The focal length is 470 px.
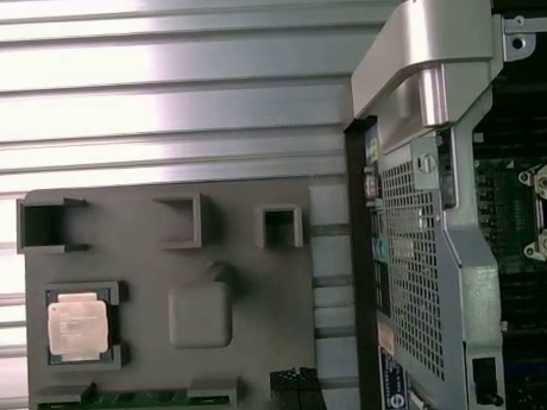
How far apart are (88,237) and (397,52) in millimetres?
261

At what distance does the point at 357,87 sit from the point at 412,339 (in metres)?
0.159

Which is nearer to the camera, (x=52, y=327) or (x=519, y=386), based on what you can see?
(x=519, y=386)

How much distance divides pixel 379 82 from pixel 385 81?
1.1 centimetres

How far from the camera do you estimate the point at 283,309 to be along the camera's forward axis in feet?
1.186

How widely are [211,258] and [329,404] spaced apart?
0.146 metres

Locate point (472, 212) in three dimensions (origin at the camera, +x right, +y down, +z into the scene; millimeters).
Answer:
(91, 3, 216)

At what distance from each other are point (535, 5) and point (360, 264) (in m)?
0.203

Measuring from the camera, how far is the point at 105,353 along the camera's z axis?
342 mm

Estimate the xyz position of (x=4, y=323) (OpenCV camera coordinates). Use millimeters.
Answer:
(-209, 92, 359)

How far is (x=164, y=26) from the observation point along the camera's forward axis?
37.2 centimetres

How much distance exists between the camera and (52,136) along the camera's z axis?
14.40 inches

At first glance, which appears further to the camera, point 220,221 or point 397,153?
point 220,221

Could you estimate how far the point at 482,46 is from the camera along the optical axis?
204mm

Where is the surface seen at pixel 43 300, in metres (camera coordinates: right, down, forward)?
(-0.175, 0.072, 0.354)

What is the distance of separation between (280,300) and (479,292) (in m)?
0.185

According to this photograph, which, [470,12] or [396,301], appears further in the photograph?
[396,301]

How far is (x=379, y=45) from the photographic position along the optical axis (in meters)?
0.246

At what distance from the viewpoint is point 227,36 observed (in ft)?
1.223

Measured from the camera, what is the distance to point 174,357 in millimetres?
356

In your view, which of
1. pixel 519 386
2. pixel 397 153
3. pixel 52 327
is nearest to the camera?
pixel 397 153

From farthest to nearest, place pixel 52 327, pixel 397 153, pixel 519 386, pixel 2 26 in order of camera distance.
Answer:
pixel 2 26 → pixel 52 327 → pixel 519 386 → pixel 397 153

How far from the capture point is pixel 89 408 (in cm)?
32.8
